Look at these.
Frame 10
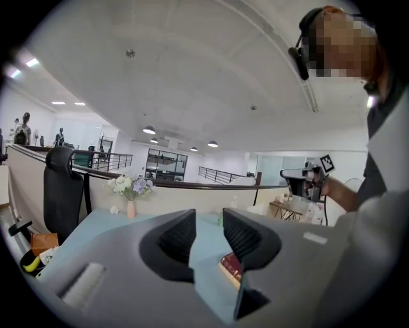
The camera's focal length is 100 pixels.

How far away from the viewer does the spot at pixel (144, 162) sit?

around 6.40 m

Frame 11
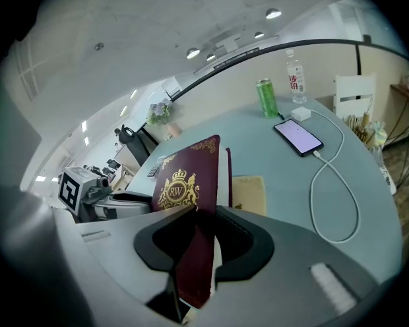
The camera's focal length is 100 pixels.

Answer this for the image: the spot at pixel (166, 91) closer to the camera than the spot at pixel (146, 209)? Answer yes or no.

no

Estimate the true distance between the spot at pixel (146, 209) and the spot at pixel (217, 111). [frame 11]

around 0.65 m

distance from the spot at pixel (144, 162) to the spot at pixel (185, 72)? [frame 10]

around 6.40 m

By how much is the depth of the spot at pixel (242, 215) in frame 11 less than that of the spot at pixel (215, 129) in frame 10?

5.09 m

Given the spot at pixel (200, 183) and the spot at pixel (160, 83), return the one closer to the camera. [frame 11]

the spot at pixel (200, 183)

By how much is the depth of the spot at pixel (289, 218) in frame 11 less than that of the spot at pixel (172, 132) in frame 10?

5.88 m

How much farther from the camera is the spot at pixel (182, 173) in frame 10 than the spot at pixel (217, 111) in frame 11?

6.32 m

